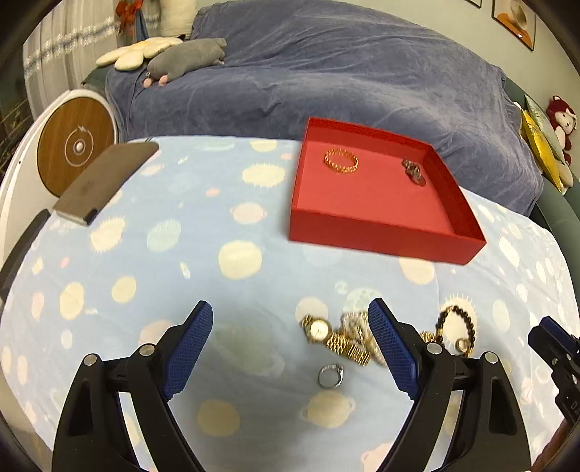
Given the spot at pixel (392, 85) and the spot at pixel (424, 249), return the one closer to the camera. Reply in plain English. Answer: Of the spot at pixel (392, 85) and the spot at pixel (424, 249), the camera is closer to the spot at pixel (424, 249).
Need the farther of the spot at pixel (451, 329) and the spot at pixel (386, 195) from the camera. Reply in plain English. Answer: Measured from the camera, the farther of the spot at pixel (451, 329) and the spot at pixel (386, 195) is the spot at pixel (386, 195).
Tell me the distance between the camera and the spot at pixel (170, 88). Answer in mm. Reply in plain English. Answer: In camera coordinates, the spot at pixel (170, 88) has a depth of 675 mm.
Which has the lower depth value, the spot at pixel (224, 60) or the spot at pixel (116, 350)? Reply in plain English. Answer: Between the spot at pixel (224, 60) and the spot at pixel (116, 350), the one more in the foreground is the spot at pixel (116, 350).
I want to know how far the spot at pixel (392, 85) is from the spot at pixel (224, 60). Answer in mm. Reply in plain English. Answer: Measured in 3D, the distance from the spot at pixel (392, 85) to the spot at pixel (224, 60) is 893 mm.
